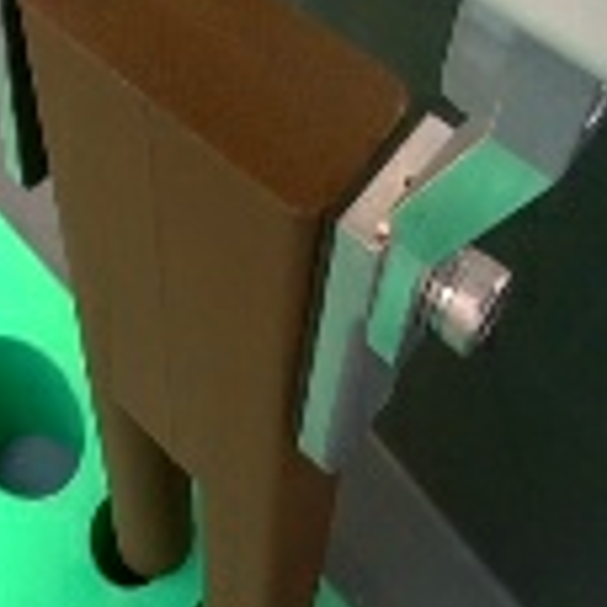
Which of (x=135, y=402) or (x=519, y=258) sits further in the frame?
(x=519, y=258)

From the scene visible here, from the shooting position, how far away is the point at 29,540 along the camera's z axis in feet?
0.797

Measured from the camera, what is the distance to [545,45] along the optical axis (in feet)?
0.268

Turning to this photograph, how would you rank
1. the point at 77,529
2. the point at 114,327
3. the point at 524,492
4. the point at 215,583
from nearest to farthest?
1. the point at 114,327
2. the point at 215,583
3. the point at 77,529
4. the point at 524,492

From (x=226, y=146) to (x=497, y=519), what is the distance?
209 mm

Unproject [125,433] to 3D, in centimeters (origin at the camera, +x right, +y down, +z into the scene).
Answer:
(-4.2, 2.3, 19.3)

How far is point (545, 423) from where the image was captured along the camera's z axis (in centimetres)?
26.7

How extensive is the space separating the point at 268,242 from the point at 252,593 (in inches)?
3.46

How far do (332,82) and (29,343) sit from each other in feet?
0.623

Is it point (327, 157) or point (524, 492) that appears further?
point (524, 492)

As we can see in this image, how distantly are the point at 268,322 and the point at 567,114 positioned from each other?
0.153 ft

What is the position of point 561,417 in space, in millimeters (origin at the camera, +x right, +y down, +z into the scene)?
(75, 26, 262)

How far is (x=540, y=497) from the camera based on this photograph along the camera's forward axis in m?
0.277

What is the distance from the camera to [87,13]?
12.2 cm

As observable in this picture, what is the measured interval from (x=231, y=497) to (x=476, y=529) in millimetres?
160

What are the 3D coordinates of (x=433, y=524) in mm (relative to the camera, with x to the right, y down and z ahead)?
(46, 61, 311)

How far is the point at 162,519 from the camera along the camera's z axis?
0.724 ft

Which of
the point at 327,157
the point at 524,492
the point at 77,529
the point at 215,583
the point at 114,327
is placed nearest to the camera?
the point at 327,157

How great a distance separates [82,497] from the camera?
0.824 feet

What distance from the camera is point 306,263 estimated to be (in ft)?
0.374

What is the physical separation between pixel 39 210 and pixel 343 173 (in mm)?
286

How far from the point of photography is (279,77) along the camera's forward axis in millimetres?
117

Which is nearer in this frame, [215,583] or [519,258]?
[215,583]
